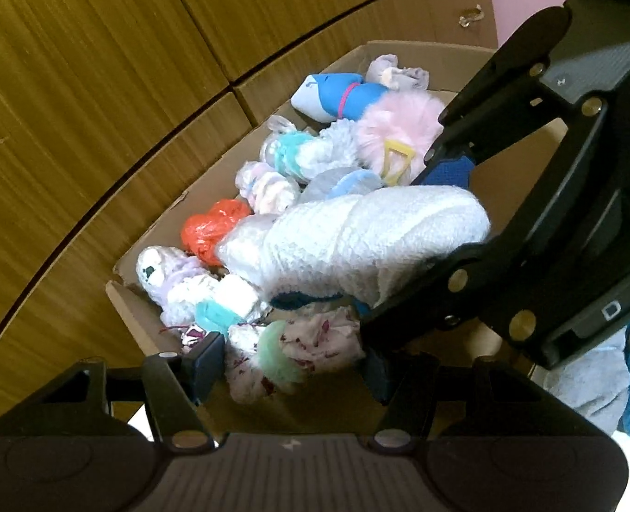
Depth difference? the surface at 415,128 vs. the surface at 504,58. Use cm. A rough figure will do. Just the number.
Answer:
6
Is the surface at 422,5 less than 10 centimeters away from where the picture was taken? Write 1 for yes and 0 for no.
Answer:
0
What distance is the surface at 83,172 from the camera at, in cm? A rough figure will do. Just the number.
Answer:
16
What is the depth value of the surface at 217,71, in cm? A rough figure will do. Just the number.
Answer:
20
